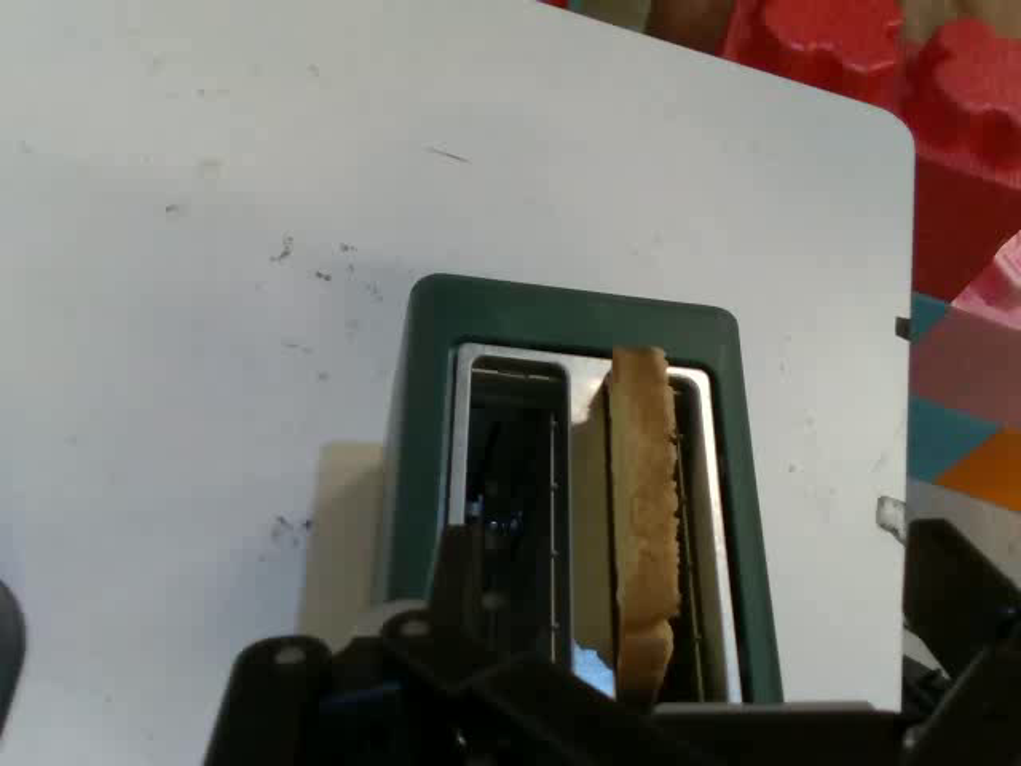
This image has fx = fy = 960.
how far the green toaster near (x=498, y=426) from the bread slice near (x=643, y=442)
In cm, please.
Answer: 11.3
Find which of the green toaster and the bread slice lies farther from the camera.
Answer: green toaster
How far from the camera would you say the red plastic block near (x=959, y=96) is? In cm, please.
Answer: 78.6
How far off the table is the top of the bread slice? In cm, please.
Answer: 20.6
